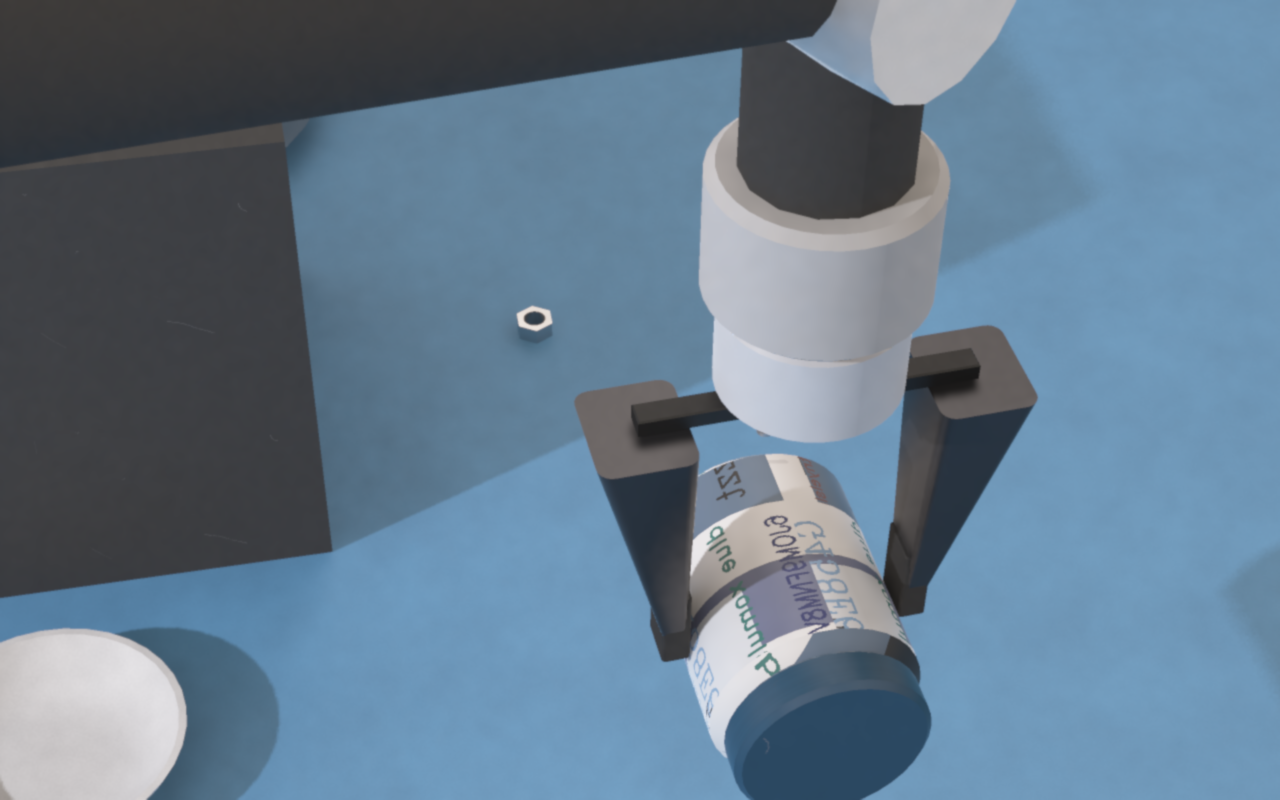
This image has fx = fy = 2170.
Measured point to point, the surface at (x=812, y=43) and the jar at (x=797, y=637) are 213 millimetres apart.
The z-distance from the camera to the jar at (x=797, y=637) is 653 millimetres.
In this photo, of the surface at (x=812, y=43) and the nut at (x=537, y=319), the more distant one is the nut at (x=537, y=319).
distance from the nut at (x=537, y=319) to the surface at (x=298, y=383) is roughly 203 millimetres
